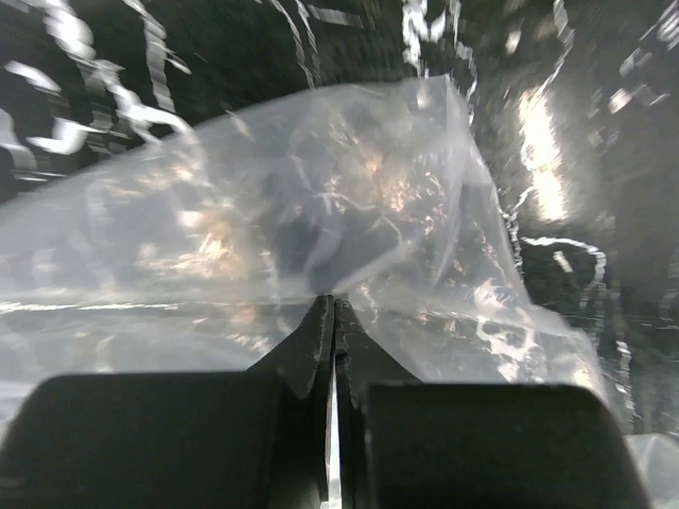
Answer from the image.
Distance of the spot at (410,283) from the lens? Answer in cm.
The range from the camera to the spot at (410,283) is 16.8 centimetres.
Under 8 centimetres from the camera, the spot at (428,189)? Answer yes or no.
No
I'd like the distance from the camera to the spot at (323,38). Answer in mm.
The depth of the spot at (323,38) is 141 millimetres.
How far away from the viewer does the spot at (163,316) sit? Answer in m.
The spot at (163,316) appears at a camera distance of 0.164 metres.
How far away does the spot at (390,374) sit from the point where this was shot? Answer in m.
The distance between the lens and the spot at (390,374) is 0.084 metres.
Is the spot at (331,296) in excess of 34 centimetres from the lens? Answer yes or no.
No
